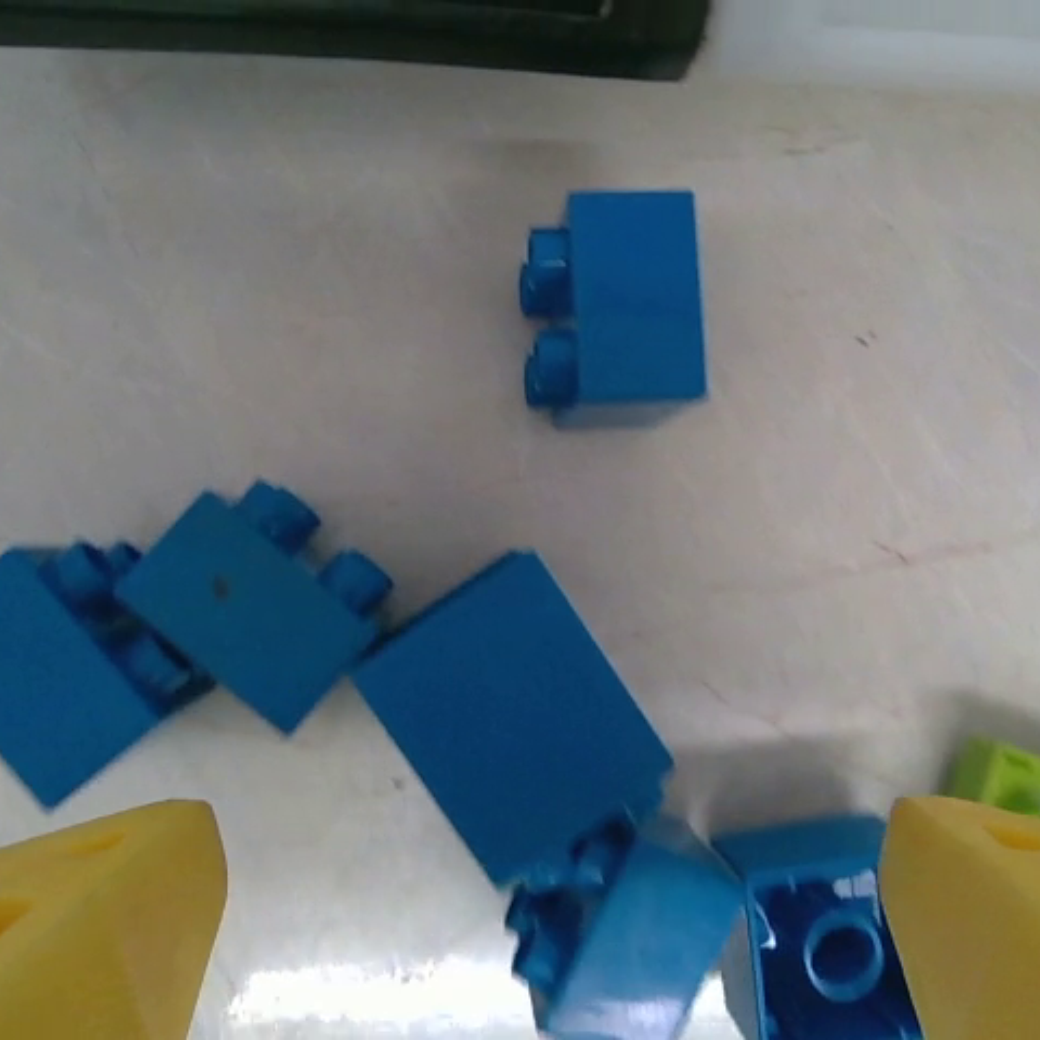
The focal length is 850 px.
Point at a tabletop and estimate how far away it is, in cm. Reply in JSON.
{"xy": [947, 434], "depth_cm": 16.3}
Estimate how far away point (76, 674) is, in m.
0.11
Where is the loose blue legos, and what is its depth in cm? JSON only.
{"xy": [516, 718], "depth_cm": 12.1}
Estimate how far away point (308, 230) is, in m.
0.15
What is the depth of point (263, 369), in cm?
14.8
